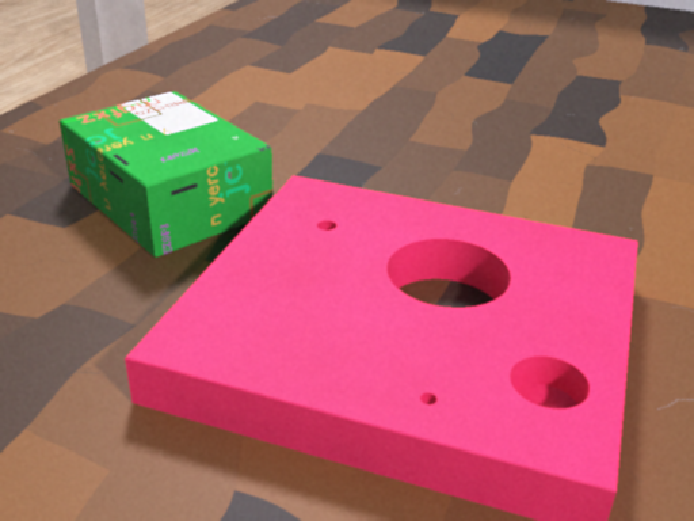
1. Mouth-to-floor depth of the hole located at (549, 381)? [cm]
1.4
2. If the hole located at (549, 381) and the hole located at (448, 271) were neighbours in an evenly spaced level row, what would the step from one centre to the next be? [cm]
7.6
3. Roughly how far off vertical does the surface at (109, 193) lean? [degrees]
0
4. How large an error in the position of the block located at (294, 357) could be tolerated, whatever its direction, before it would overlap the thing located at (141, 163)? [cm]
0.9
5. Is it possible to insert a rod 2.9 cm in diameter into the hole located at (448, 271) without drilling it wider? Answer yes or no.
yes
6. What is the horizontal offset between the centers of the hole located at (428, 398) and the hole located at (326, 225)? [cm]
12.3
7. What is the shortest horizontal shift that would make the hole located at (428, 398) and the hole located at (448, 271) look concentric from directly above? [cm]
8.2
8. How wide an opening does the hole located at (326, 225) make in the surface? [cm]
0.9
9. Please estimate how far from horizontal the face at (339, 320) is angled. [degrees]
0
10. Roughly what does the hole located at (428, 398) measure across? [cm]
0.6
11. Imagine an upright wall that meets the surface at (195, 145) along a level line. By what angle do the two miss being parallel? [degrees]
90
